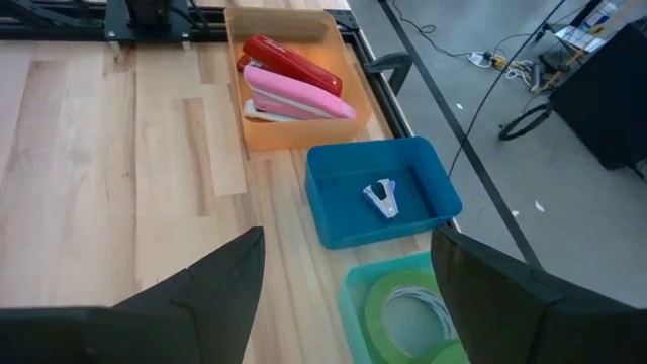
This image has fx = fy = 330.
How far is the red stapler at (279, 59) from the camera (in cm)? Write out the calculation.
Actual size ≈ 15.4 cm
Endpoints: (242, 50), (337, 75)
Size in the image = sqrt((337 - 242)^2 + (75 - 50)^2) = 98 px
Distance from the camera = focal length * actual size / size in the image = 330 * 15.4 / 98 = 51.9 cm
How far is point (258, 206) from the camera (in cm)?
43.3
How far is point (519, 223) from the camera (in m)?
1.58
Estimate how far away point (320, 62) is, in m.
0.60
